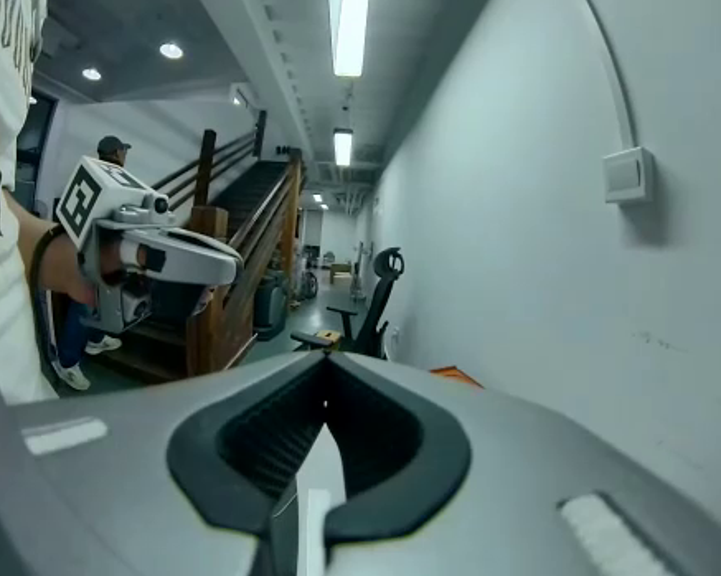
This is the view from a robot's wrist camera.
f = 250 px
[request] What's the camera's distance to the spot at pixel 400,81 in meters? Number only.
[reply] 1.73
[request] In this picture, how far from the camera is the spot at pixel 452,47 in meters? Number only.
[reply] 0.93
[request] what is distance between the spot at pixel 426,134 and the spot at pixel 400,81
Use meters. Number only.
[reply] 0.77
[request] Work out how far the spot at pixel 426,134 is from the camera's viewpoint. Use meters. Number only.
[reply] 1.52
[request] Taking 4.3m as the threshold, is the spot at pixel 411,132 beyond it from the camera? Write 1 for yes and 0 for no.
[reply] 0
